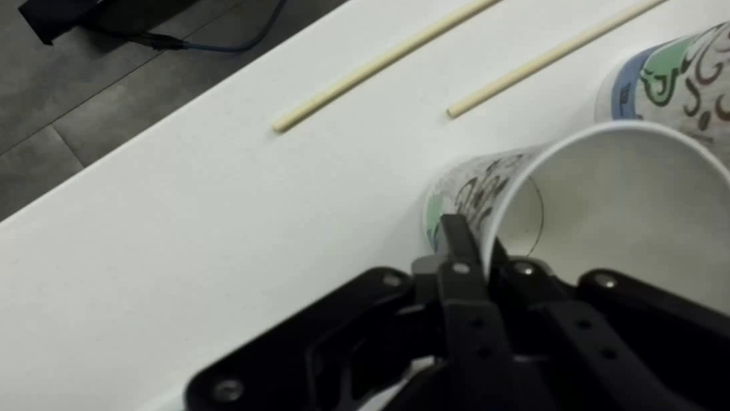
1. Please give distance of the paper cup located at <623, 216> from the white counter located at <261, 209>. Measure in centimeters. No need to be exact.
Approximately 16 centimeters.
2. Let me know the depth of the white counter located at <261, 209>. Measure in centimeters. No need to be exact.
Maybe 25 centimeters.
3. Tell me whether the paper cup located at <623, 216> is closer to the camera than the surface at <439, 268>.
No
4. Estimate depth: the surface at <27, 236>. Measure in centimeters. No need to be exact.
I'd say 24 centimeters.
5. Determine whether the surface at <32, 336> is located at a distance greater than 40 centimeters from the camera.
No
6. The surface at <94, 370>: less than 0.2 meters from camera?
No
